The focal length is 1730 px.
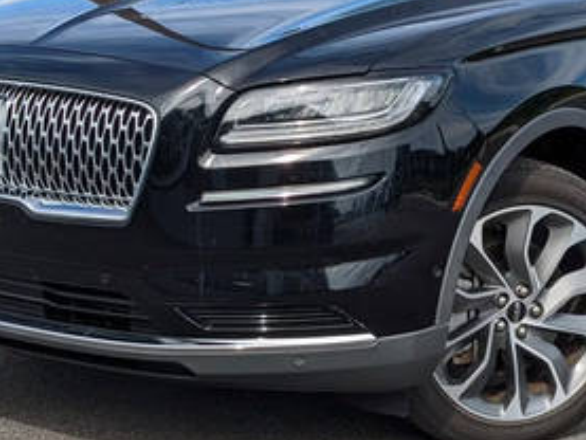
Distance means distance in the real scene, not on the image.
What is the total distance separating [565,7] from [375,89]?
2.78 ft

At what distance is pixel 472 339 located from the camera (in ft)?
14.9

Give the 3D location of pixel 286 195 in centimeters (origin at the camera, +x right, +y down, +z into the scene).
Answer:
(-1, -6, 412)

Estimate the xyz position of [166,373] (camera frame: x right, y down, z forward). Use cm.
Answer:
(-31, 38, 428)

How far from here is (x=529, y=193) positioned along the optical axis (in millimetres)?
4520

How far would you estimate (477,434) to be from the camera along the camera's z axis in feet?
15.0

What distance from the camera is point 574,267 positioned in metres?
4.75

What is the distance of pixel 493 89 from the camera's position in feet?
14.5

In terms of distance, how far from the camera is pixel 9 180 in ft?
14.6

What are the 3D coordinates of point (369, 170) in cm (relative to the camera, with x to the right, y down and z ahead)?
(18, -12, 414)

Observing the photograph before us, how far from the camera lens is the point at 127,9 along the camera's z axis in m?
4.75

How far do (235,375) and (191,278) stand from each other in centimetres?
27

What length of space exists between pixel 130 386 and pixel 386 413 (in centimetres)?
99

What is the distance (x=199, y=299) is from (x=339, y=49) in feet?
2.30

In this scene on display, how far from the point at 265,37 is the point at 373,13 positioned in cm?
31

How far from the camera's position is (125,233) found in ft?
13.8

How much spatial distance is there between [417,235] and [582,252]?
0.70 m

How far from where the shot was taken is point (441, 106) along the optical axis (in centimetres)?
426
